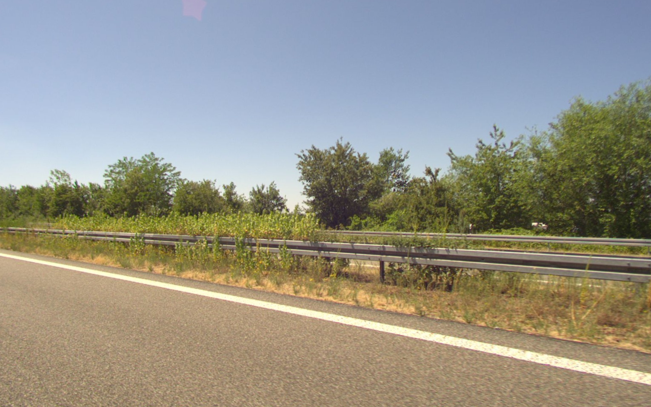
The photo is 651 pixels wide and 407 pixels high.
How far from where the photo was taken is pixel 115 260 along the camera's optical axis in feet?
40.3

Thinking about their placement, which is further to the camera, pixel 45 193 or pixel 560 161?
pixel 45 193

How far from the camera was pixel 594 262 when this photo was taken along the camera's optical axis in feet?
20.8

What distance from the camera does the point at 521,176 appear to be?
88.9 ft

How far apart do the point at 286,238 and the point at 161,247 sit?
4977mm

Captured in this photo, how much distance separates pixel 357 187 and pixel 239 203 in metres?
20.8

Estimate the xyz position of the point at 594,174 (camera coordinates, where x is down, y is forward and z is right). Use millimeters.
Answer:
(-1476, 23504, 13904)

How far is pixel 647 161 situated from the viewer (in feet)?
74.6

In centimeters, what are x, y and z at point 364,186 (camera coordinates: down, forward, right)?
(-135, 3557, 317)

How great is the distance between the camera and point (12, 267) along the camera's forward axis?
36.5ft

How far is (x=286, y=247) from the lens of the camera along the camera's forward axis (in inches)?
376

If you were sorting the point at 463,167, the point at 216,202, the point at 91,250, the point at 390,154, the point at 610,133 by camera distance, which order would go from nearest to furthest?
the point at 91,250
the point at 610,133
the point at 463,167
the point at 390,154
the point at 216,202

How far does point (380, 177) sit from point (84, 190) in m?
51.9

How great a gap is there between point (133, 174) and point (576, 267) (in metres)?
56.8

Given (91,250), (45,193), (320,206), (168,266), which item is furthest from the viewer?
(45,193)

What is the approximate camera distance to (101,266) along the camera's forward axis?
444 inches

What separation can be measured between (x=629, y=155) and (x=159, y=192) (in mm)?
47844

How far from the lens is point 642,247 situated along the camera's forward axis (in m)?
22.4

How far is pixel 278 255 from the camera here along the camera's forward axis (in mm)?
11263

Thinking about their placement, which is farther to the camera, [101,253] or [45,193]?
[45,193]

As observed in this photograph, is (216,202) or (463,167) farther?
(216,202)

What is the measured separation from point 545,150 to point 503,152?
3.24 metres

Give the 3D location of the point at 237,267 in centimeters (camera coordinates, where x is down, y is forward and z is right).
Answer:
(163, 1086, -229)
